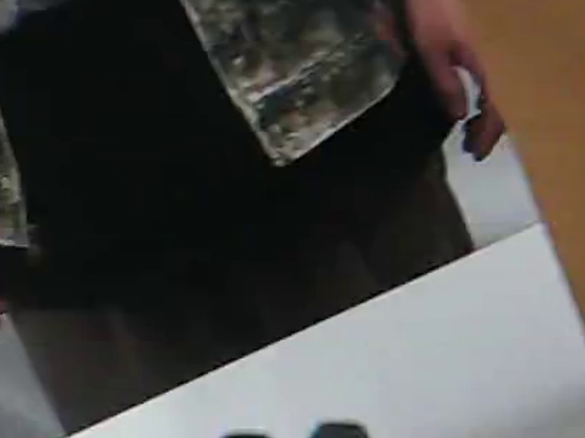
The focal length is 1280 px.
Of point x=517, y=278 and point x=13, y=16, the one nearer the lens is point x=517, y=278.
Of point x=6, y=49 and point x=262, y=428, the one nearer the lens is point x=262, y=428.
Of point x=554, y=167 and point x=283, y=408, the one nearer the lens is point x=554, y=167.
Looking through the camera, point x=367, y=138 is about 97.9 cm away.
The actual distance between point x=554, y=167 and point x=6, y=49 is close to 58.7 cm.
